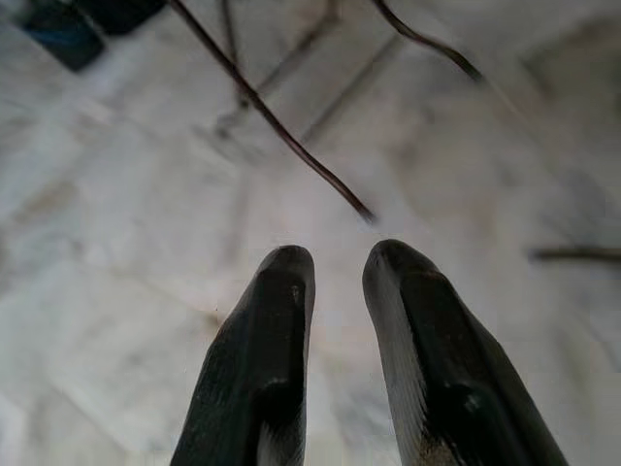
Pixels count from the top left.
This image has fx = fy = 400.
Tell me: pixel <159, 318> or pixel <307, 256>, which is nearer the camera? pixel <307, 256>
Pixel <159, 318> is how far from pixel <542, 225>? (Unit: cm) Digits only. 91.2
In terms of distance to the camera, which is greater: pixel <542, 225> or pixel <88, 370>? pixel <88, 370>
